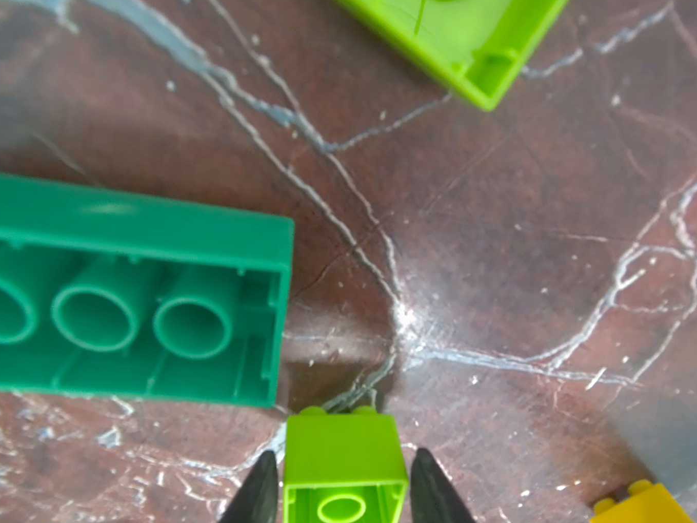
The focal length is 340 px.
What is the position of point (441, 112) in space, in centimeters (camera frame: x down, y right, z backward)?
(-2.8, 1.9, -7.1)

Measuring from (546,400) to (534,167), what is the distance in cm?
7.7

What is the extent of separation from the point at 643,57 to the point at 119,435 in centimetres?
15.8

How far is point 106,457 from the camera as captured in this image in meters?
0.107

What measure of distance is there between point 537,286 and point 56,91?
0.114 m

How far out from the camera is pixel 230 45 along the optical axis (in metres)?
0.062

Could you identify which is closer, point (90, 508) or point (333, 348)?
point (333, 348)

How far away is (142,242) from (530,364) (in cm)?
10.8

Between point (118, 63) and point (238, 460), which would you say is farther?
point (238, 460)

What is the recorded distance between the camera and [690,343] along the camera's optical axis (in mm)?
109

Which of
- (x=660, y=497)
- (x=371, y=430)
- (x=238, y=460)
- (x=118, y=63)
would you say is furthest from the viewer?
(x=660, y=497)

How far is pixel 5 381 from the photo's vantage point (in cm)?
6.1

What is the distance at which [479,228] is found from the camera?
0.274 ft

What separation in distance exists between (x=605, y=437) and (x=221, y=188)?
15.5 centimetres

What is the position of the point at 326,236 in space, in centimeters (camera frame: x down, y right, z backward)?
(-0.5, -0.5, -8.0)

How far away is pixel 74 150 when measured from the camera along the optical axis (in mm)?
67

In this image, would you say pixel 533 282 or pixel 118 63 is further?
pixel 533 282

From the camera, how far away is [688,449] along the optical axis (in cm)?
13.8

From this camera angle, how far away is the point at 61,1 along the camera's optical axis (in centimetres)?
5.7

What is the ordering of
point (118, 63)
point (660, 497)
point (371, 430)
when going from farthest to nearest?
point (660, 497) > point (371, 430) > point (118, 63)

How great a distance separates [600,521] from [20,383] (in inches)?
7.95

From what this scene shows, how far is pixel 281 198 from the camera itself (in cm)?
7.5

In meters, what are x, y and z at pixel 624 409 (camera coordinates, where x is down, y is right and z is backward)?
(0.049, 0.097, -0.122)
